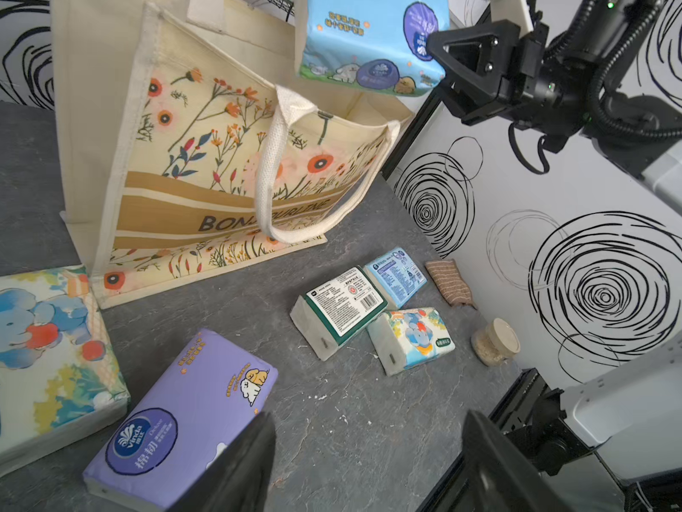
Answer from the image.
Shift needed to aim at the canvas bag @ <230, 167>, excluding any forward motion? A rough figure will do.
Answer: Lining the jaws up with the canvas bag @ <230, 167> requires a translation of 5 in left and 1 in up.
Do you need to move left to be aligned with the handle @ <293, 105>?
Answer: yes
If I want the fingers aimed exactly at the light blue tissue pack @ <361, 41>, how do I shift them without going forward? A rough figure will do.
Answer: In the plane at right angles to the fingers, the tool must move to align with the light blue tissue pack @ <361, 41> by 0 in left and 5 in up.
